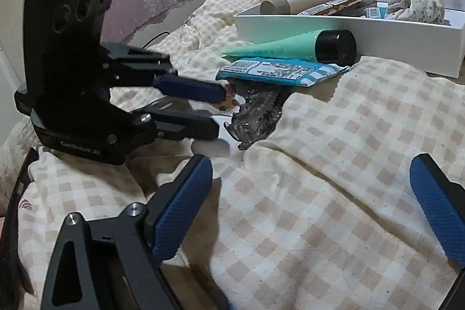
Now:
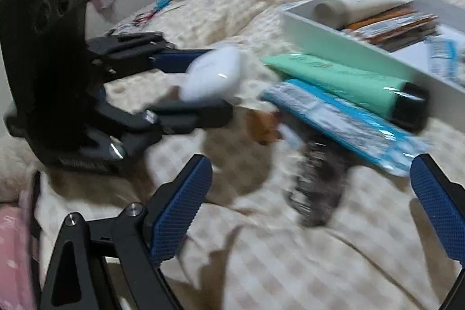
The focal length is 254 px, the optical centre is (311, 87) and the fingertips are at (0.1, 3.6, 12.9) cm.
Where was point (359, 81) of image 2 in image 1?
[291, 41]
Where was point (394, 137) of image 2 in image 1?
[316, 66]
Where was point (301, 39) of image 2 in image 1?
[252, 35]
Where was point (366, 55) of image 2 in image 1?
[298, 24]
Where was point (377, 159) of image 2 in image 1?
[297, 80]
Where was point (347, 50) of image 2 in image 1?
[285, 26]
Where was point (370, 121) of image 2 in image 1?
[299, 62]
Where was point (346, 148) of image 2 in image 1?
[274, 83]
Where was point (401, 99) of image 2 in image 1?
[322, 41]
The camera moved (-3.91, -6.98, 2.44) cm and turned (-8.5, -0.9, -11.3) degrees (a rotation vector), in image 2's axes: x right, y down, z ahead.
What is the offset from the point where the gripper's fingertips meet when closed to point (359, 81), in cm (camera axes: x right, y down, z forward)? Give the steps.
Same point in image 1: (291, 41)
Lens distortion: small
Corrected for the turn = (291, 41) rotated by (8.5, 0.9, 11.3) degrees = (308, -2)
Disparity in y = -2 − 81 = -83 px
Pixels from centre = -2 − 87 = -89 px
Depth = (focal length × move down − pixels from centre × move ahead) ÷ disparity = (254 × (-6.98) − (-89) × 2.44) ÷ (-83) = (-1772.92 − (-217.16)) ÷ (-83) = -1555.76 ÷ (-83) = 18.7 cm
Right of the camera = (x − centre x) × depth ÷ focal length = (359 − 311) × 18.7 ÷ 254 = 3.5 cm
Down from the camera = (y − centre y) × depth ÷ focal length = (81 − 87) × 18.7 ÷ 254 = -0.4 cm
From the fingertips = (right, down, depth) − fingertips = (3.5, -0.4, 18.7) − (0.1, 3.6, 12.9) = (3.4, -4.0, 5.8) cm
Would closing now pinch that exact spot? no
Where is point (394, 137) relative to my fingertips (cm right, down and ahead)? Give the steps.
Same point in image 1: (316, 66)
Lens distortion: small
Corrected for the turn = (316, 66) rotated by (8.5, 0.9, 11.3) degrees = (328, 29)
Disparity in y = 29 − 137 = -108 px
Pixels from centre = 29 − 87 = -58 px
Depth = (focal length × move down − pixels from centre × move ahead) ÷ disparity = (254 × (-6.98) − (-58) × 2.44) ÷ (-108) = (-1772.92 − (-141.52)) ÷ (-108) = -1631.4 ÷ (-108) = 15.1 cm
Right of the camera ≈ 5.2 cm
Down from the camera ≈ 3.1 cm
From the fingertips = (right, down, depth) − fingertips = (5.2, 3.1, 15.1) − (0.1, 3.6, 12.9) = (5.1, -0.5, 2.2) cm
Would closing now pinch that exact spot? no
